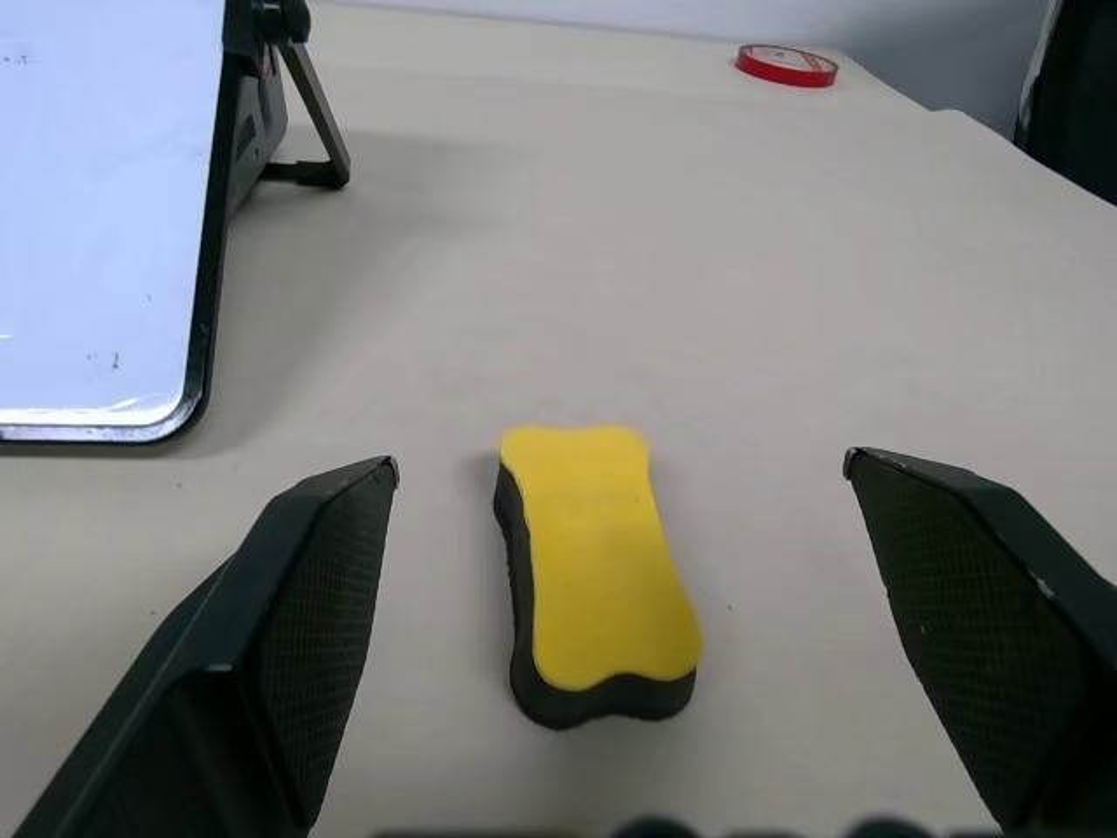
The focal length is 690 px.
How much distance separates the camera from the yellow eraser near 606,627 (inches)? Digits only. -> 5.3
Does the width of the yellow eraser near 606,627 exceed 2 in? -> no
